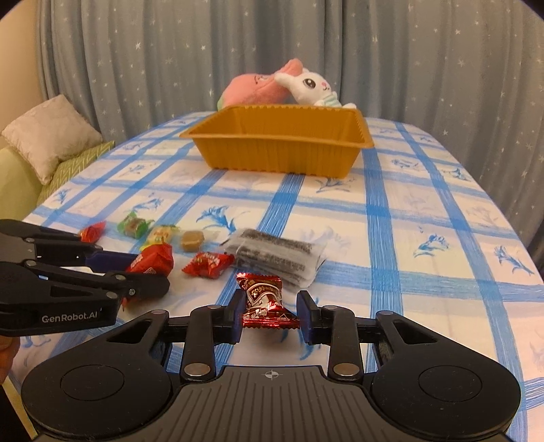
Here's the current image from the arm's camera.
**What distance is the spot at pixel [455, 330] from the camera at?
Options: 0.248 metres | 0.089 metres | 0.053 metres | 0.149 metres**
0.149 metres

**The spot at pixel [103, 310] to the spot at pixel [423, 128], how far?
Options: 0.922 metres | 1.810 metres | 3.550 metres | 6.965 metres**
0.922 metres

**Roughly how far is the spot at pixel [190, 293] from the spot at pixel [455, 330] in the actual scene?
Options: 0.462 metres | 0.996 metres | 2.148 metres | 0.214 metres**
0.214 metres

**I'd like the distance from the camera to the spot at pixel [407, 194].
Options: 0.310 metres | 0.484 metres**
0.310 metres

